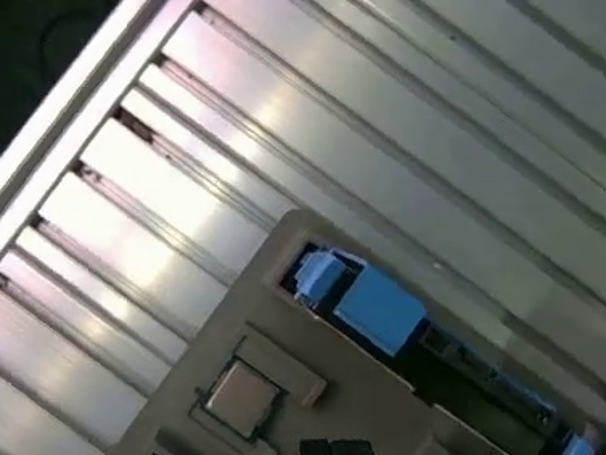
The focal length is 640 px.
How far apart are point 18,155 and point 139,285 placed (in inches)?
4.10

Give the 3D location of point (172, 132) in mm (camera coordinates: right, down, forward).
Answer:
(-77, -56, 377)

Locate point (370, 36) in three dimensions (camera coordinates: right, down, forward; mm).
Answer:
(41, -116, 386)

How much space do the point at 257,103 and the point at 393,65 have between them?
0.085 metres

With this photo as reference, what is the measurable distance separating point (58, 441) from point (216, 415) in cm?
9.7

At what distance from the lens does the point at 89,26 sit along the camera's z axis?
120.0cm

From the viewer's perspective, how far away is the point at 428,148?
1.261 feet

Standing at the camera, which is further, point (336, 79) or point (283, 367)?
point (336, 79)

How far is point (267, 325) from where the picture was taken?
1.199 feet

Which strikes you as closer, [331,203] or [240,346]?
[240,346]

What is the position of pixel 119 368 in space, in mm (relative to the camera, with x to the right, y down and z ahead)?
(-107, 83, 371)

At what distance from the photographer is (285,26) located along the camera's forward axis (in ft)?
1.256

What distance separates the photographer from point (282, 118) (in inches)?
14.98

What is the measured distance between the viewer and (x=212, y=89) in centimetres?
37.9

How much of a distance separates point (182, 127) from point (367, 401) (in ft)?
0.632

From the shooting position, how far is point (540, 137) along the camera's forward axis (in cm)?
39.0

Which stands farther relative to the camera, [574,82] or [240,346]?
[574,82]

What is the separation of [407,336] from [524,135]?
217 mm

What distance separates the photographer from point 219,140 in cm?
37.8

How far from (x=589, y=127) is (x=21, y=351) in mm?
365

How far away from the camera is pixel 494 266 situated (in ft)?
1.259
